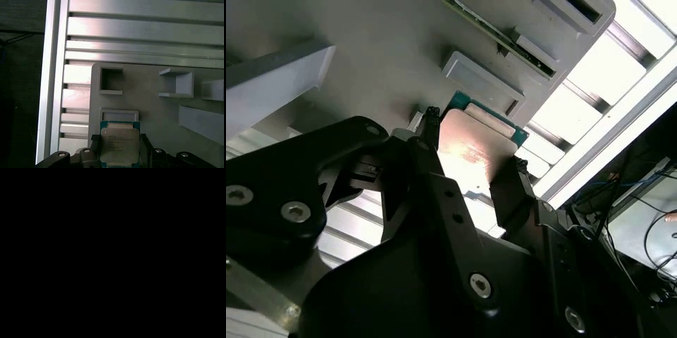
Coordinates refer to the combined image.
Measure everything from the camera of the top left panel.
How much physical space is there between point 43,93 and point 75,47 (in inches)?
3.62

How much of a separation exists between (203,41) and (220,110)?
0.381 feet

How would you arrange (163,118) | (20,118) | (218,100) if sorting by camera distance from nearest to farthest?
1. (218,100)
2. (163,118)
3. (20,118)

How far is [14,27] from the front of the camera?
110.8cm

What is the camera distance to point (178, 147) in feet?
0.712

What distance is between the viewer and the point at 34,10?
111.4cm

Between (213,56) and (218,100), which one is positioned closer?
(218,100)

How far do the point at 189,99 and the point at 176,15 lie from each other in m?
0.141

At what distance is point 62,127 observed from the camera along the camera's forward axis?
0.737 ft

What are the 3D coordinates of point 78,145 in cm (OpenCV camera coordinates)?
(-5.3, 9.6, 22.3)

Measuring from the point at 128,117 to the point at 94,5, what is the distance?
190 millimetres

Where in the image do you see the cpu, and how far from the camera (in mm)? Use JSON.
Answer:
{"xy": [120, 149], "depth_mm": 150}

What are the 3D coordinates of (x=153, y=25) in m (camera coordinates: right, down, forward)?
(0.070, -0.101, 0.230)

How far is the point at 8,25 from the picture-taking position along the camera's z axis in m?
1.109

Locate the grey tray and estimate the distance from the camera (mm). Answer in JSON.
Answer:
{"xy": [147, 105], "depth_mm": 219}

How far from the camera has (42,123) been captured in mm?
224

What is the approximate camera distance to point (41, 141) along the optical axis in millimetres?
223

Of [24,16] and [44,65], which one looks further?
[24,16]

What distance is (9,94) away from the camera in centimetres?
107.0
